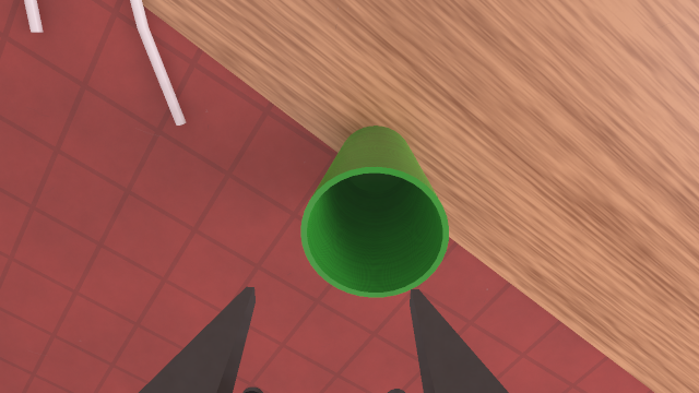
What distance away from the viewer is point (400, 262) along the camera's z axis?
25.7cm

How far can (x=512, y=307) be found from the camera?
37.2 centimetres

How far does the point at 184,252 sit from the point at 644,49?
0.35 metres

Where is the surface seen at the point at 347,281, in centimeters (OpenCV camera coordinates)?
(-0.1, 4.4, 24.5)

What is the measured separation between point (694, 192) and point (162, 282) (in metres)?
0.40

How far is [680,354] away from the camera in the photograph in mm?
380

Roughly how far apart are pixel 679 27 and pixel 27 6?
1.307 feet

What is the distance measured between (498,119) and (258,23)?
0.547 ft

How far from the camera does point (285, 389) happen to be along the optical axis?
1.380ft

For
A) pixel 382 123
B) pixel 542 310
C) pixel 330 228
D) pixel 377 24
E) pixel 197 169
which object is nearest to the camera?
pixel 330 228

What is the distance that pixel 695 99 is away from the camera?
29.9cm

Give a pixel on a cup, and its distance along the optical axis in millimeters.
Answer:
(375,218), 302 millimeters

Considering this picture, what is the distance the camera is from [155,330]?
1.317ft

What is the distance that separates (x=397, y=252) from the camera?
0.27 metres

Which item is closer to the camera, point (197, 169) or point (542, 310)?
point (197, 169)

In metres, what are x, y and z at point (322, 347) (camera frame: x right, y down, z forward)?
(-0.023, 0.128, 0.399)

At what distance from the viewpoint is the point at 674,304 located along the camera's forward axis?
0.36 meters

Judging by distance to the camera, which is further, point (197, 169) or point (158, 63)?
point (197, 169)
